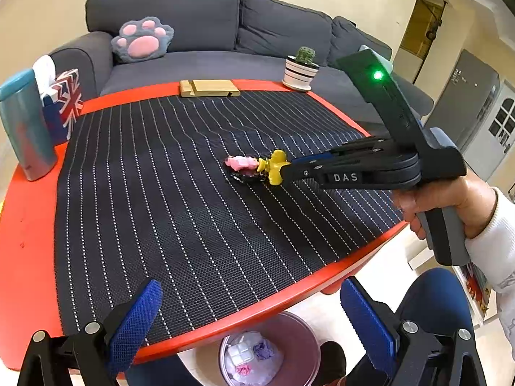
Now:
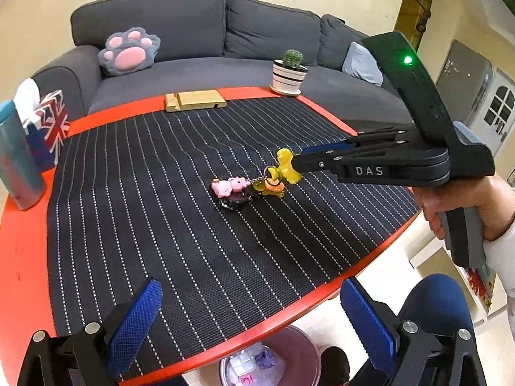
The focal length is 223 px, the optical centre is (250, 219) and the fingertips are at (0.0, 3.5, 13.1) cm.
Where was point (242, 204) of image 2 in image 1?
[254, 180]
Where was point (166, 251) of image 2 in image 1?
[181, 224]
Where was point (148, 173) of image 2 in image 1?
[164, 151]
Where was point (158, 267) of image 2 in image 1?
[172, 239]
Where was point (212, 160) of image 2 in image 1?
[227, 142]
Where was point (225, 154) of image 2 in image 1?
[239, 137]
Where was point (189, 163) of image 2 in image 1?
[205, 143]
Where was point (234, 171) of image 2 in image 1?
[248, 153]
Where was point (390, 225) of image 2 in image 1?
[390, 219]
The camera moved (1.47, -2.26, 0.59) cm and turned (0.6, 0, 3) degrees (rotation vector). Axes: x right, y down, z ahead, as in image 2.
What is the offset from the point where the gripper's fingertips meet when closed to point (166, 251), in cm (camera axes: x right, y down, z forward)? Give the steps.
Same point in image 1: (181, 224)
Lens distortion: too large to triangulate
Depth ≈ 21.1 cm
Right of the camera ≈ -8.4 cm
Down from the camera ≈ 3.2 cm
From the fingertips = (right, down, depth) - fingertips = (-8.4, 3.2, 21.1) - (0.0, 3.5, 13.1) = (-8.4, -0.3, 8.0) cm
Between the fingers? no
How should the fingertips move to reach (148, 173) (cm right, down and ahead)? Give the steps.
Same point in image 1: (164, 151)
Lens distortion: too large to triangulate
Depth ≈ 26.3 cm
Right of the camera ≈ -13.3 cm
Down from the camera ≈ -6.0 cm
From the fingertips = (right, down, depth) - fingertips = (-13.3, -6.0, 26.3) - (0.0, 3.5, 13.1) = (-13.3, -9.5, 13.2) cm
Between the fingers? no
